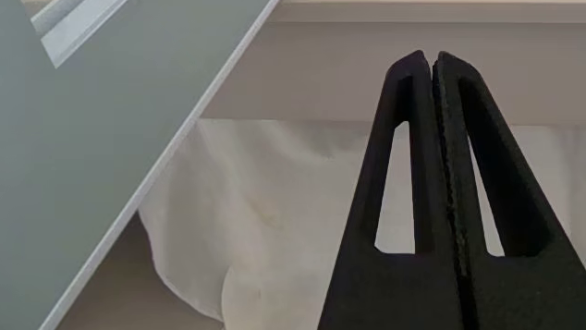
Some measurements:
Input: What's the depth to point (x=63, y=196) in cm?
Output: Depth: 18.8 centimeters.
Input: Looking at this photo, is point (x=316, y=24) farther from the camera than point (x=310, y=174)?
Output: No
Input: So how far away from us is point (x=140, y=315) in this picture in cm?
Output: That's 79.6 centimeters.
